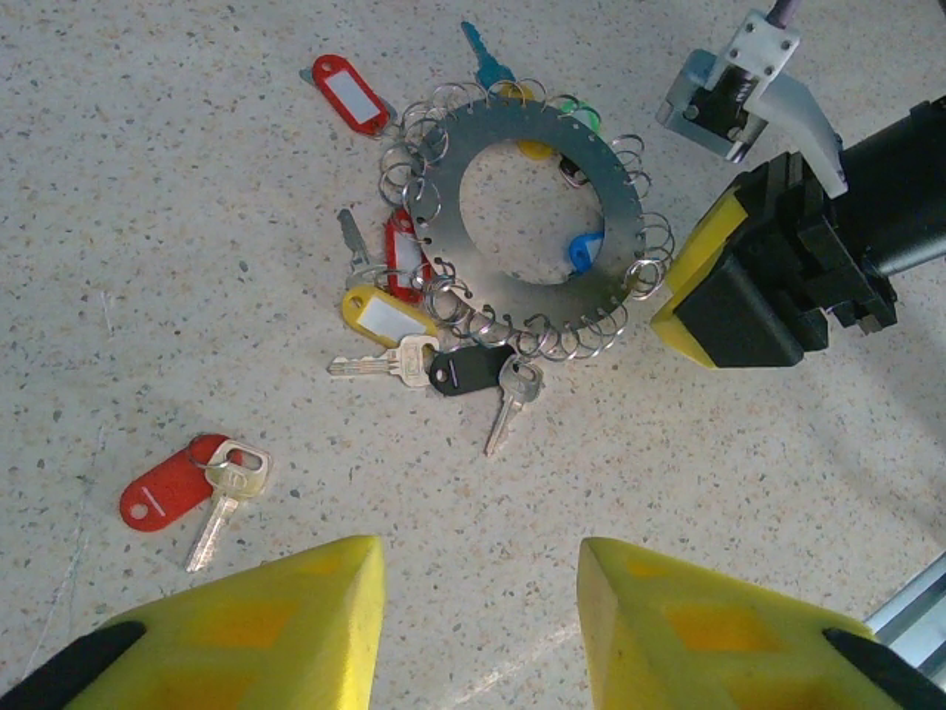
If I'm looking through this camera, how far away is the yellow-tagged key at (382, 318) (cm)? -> 27.4 cm
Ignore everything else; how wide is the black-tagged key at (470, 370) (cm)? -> 2.3 cm
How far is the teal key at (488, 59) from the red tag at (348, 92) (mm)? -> 92 mm
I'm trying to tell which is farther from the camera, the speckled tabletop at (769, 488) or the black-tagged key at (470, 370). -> The speckled tabletop
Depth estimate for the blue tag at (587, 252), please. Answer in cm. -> 31.9 cm
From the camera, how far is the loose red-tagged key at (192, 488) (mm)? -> 231 mm
